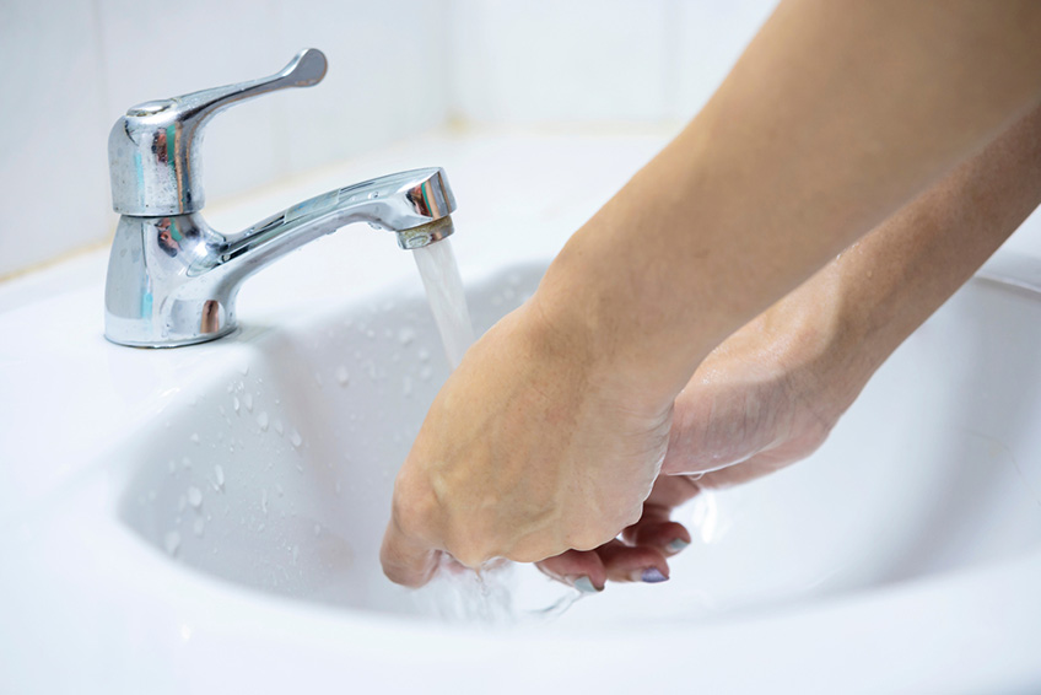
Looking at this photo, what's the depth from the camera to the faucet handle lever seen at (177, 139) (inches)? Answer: 28.6
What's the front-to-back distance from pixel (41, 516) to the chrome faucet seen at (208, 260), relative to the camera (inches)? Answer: 5.6
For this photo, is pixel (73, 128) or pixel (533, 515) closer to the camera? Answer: pixel (533, 515)
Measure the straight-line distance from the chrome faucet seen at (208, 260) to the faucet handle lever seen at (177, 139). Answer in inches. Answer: 2.5
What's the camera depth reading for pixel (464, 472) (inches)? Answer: 26.9
